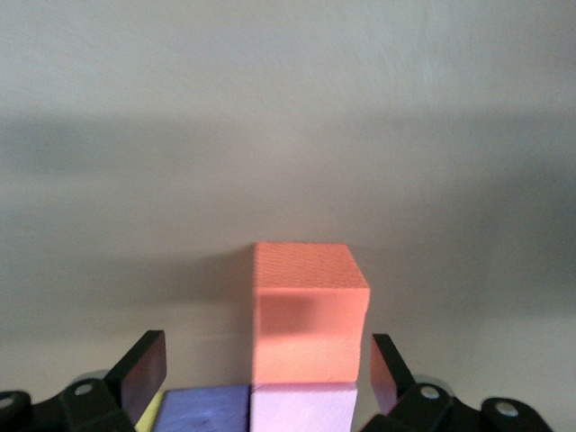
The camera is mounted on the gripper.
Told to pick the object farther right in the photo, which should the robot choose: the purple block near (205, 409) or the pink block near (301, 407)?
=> the pink block
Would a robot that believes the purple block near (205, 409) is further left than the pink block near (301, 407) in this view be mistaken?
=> no
